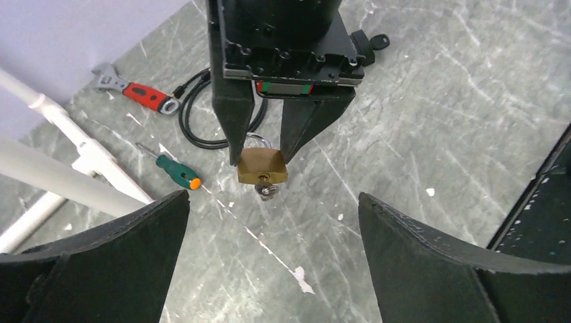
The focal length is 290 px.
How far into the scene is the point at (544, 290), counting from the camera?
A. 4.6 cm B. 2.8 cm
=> A
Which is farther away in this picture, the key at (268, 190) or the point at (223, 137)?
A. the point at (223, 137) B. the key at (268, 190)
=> A
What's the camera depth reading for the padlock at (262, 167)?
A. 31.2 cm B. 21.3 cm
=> B
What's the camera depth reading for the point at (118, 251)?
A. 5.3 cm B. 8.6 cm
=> B
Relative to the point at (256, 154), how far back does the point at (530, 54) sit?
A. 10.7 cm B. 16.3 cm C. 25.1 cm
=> B
